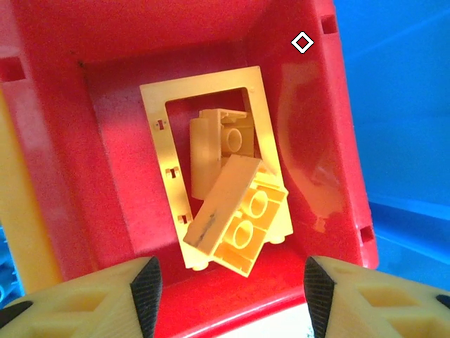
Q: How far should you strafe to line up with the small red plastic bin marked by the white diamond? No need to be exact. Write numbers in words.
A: Right three centimetres.
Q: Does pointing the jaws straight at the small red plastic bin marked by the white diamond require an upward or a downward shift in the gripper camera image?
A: Up.
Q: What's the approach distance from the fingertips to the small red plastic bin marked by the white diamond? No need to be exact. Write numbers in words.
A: Six centimetres.
